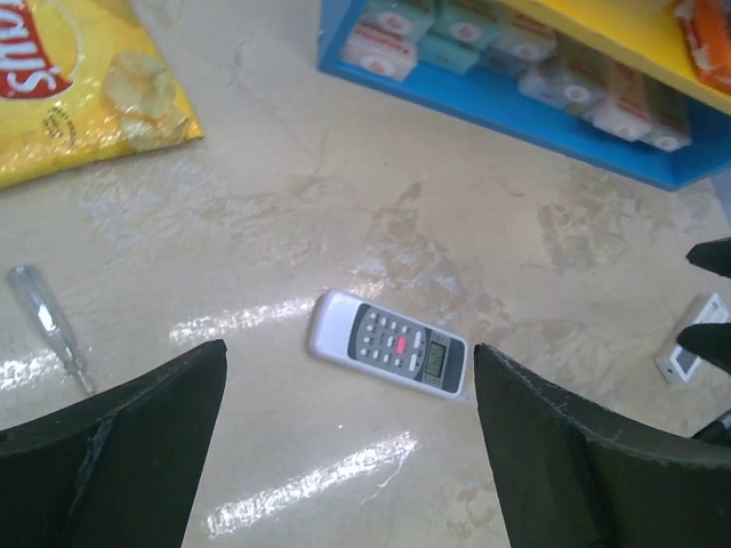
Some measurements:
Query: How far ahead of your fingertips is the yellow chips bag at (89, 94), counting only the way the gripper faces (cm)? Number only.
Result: 20.2
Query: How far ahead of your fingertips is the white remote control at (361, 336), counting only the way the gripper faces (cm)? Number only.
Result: 11.2
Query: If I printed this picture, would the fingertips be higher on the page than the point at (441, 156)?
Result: no
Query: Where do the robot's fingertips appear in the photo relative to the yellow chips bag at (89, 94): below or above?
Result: below
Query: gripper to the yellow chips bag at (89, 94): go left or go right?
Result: left
